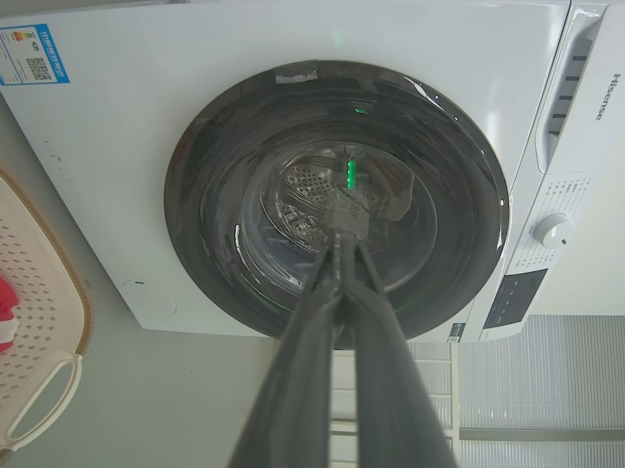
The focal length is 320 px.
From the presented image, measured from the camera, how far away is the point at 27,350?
453mm

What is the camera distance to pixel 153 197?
524mm

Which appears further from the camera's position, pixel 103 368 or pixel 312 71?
pixel 103 368

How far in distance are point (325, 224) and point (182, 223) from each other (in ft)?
0.71

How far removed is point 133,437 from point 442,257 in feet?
2.68

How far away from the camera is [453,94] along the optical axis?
35.3 centimetres

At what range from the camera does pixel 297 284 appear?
58.3cm

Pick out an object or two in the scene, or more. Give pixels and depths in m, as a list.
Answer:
- basket (13, 363): 0.440 m

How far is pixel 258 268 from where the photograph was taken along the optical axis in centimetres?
55.7

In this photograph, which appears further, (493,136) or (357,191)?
(357,191)

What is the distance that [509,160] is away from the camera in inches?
15.88

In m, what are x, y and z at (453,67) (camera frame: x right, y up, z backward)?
(0.158, 0.188, -0.337)

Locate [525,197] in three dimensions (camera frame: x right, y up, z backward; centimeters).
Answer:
(31.7, 5.5, -44.1)

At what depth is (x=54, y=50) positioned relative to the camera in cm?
40.6

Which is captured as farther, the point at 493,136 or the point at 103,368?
the point at 103,368

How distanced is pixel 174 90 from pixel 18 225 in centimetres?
24.4

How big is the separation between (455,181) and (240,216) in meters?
0.32

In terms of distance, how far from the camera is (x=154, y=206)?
534 millimetres
